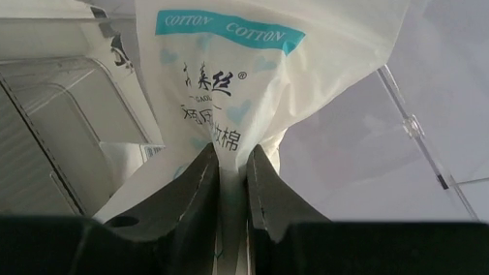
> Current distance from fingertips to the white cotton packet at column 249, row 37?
approx. 45 millimeters
